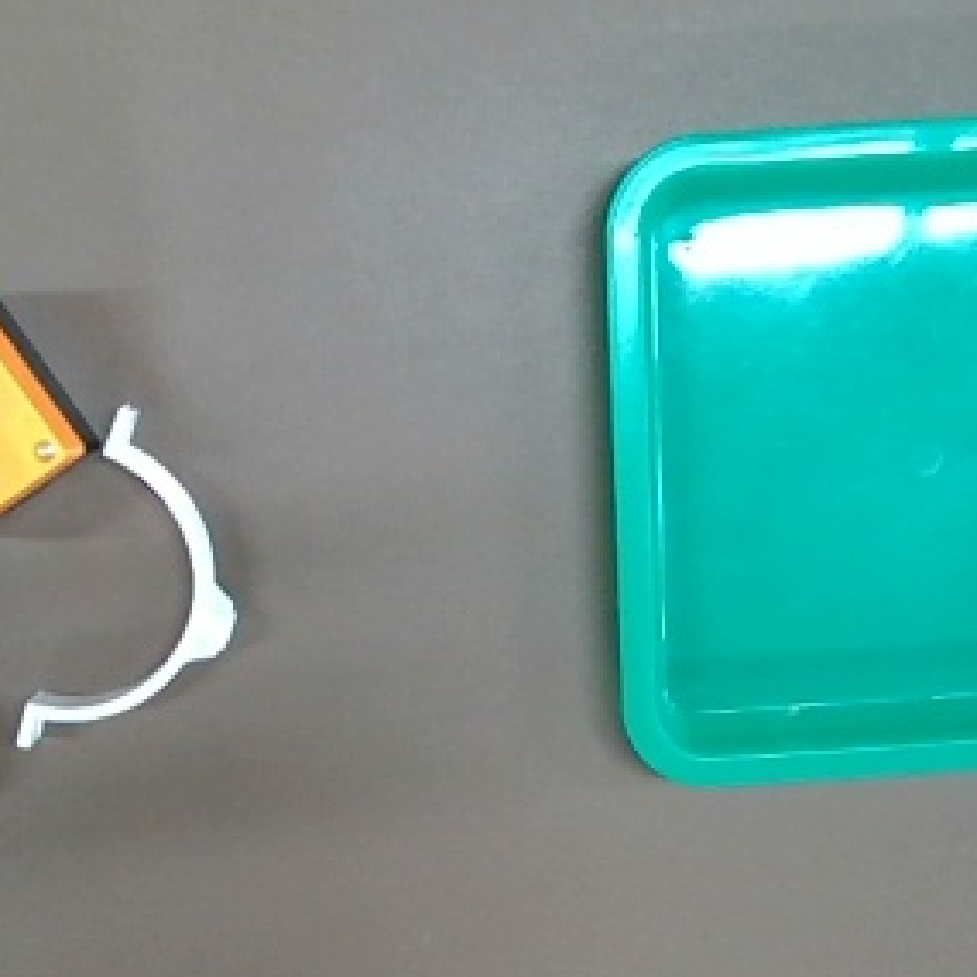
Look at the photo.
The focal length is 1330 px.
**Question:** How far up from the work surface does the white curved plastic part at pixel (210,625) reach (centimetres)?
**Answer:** 1.9

